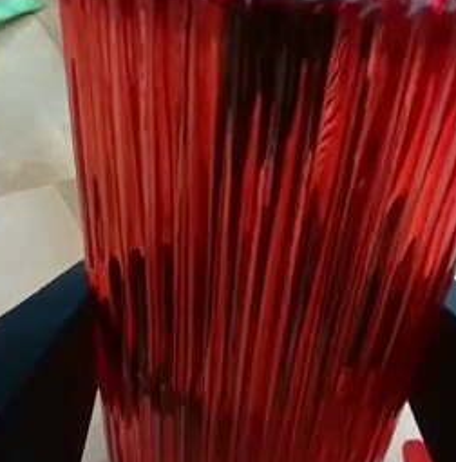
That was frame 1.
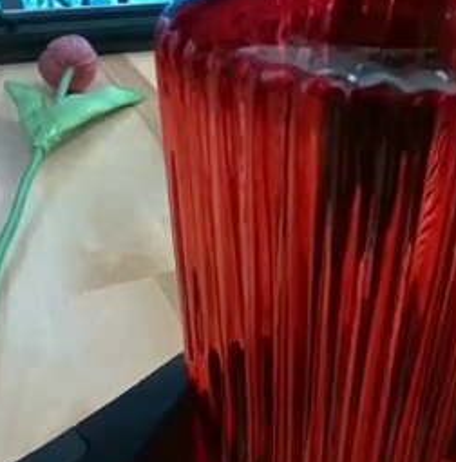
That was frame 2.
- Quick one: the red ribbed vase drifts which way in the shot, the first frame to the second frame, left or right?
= right
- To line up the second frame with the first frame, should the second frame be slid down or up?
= up
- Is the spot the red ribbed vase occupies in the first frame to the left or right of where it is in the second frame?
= left
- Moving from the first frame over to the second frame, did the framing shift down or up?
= up
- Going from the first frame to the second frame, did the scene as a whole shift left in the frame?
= no
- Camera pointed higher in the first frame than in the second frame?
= no
